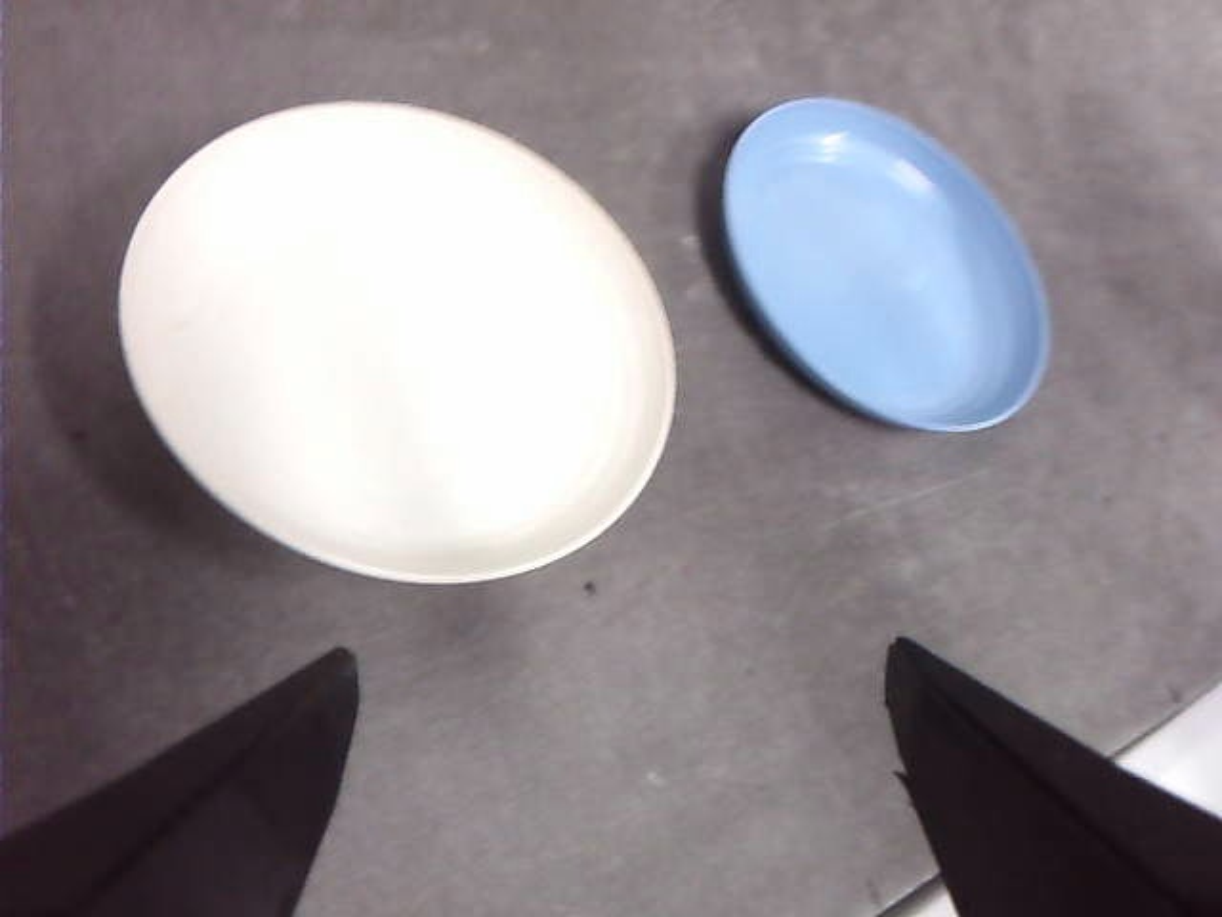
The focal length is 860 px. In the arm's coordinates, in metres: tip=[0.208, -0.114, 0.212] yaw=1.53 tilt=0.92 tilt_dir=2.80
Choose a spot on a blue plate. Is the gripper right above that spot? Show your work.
Blue plate: pixel (886, 264)
Where the gripper would land: (414, 821)
Gap right in the picture ≈ 0.221 m
Gap up in the picture ≈ 0.290 m
Picture right, in the arm's axes = (cos(yaw), sin(yaw)) = (cos(1.53), sin(1.53)) = (0.041, 0.999)
Picture up, in the arm's axes = (-sin(yaw), cos(yaw)) = (-0.999, 0.041)
Move = gap right × picture right + gap up × picture up = 0.221 × (0.041, 0.999) + 0.290 × (-0.999, 0.041) = (-0.281, 0.233) m
Goal = tip + move = (0.208, -0.114) + (-0.281, 0.233) = (-0.073, 0.119) m
Length of the move = √((-0.281)² + 0.233²) = 0.365 m
Lined up (within 0.02 m)? 0.365 ≥ 0.02, so no
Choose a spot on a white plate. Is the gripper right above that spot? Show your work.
White plate: pixel (398, 342)
Where the gripper would land: (414, 821)
Gap right in the picture ≈ -0.029 m
Gap up in the picture ≈ 0.172 m
Picture right, in the arm's axes = (cos(yaw), sin(yaw)) = (cos(1.53), sin(1.53)) = (0.041, 0.999)
Picture up, in the arm's axes = (-sin(yaw), cos(yaw)) = (-0.999, 0.041)
Move = gap right × picture right + gap up × picture up = -0.029 × (0.041, 0.999) + 0.172 × (-0.999, 0.041) = (-0.173, -0.022) m
Goal = tip + move = (0.208, -0.114) + (-0.173, -0.022) = (0.035, -0.136) m
Length of the move = √((-0.173)² + (-0.022)²) = 0.174 m
Lined up (within 0.02 m)? 0.174 ≥ 0.02, so no
